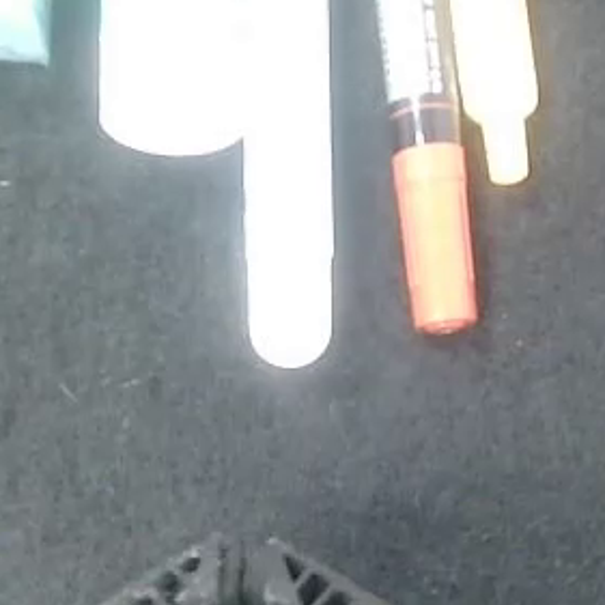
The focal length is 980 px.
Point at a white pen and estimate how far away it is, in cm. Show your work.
Pixel: (289, 197)
Endpoints: (244, 152), (330, 152)
Apparent size = 330 - 244 = 86 px
True size ≈ 1.1 cm
Distance from the camera = focal length · true size / apparent size = 980 · 1.1 / 86 = 12.5 cm
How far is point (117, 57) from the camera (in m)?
0.128
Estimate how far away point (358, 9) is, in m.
0.145
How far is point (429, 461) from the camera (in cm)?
14.1
